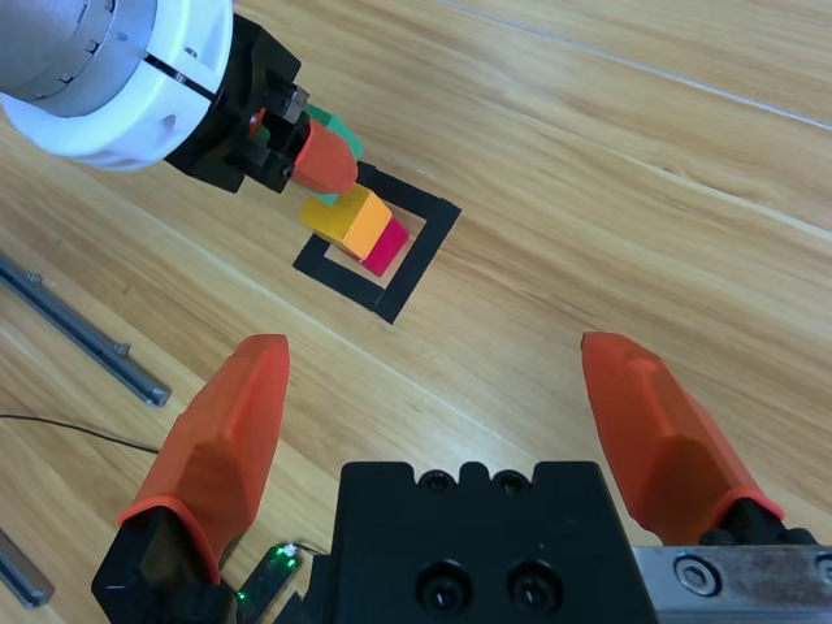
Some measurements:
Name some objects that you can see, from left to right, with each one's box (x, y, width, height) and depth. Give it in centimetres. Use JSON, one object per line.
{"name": "gray metal rail", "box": [0, 254, 170, 153], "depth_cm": 43.0}
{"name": "black tape square", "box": [294, 162, 168, 162], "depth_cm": 39.1}
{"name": "yellow block", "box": [300, 185, 93, 75], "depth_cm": 32.1}
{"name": "red block", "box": [359, 218, 49, 59], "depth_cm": 37.0}

